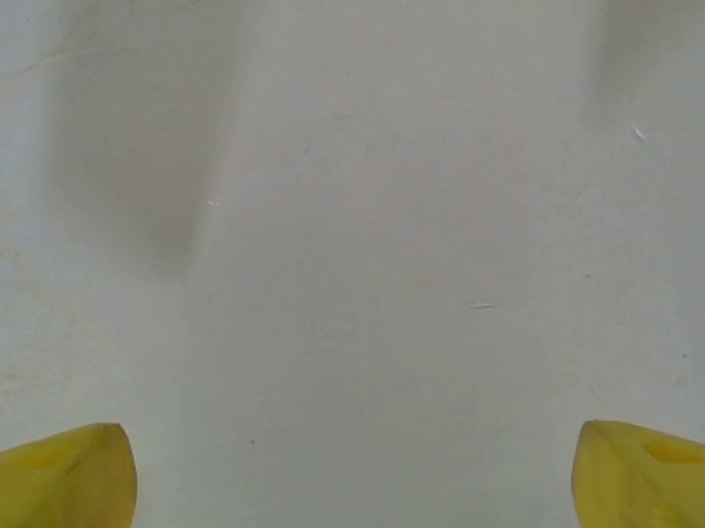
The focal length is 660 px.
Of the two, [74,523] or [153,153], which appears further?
[153,153]

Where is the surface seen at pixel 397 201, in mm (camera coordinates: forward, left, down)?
(115, -8, -11)

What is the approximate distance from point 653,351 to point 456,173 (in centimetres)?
4.8

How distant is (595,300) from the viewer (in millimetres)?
120

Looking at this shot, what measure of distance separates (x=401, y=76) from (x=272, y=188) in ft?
0.101

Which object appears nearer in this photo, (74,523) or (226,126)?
(74,523)

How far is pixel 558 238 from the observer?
4.70 inches

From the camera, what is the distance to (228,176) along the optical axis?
11.1 cm

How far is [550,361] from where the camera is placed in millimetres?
118

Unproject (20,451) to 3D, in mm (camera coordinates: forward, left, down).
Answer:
(86, 43, 24)

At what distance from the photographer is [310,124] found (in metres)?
0.114

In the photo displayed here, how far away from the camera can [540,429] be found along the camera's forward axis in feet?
0.386

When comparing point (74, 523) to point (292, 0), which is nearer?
point (74, 523)

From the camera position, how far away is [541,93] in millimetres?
120

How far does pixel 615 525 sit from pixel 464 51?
0.080 m

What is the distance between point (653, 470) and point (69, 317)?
8.7 cm

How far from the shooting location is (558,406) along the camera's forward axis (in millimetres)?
118

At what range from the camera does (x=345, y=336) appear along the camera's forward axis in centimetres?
11.3

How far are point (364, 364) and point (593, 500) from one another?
0.133ft

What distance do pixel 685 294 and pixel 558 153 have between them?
0.035 m

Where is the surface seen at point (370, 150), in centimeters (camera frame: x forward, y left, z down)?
(11.5, -0.3, -2.0)
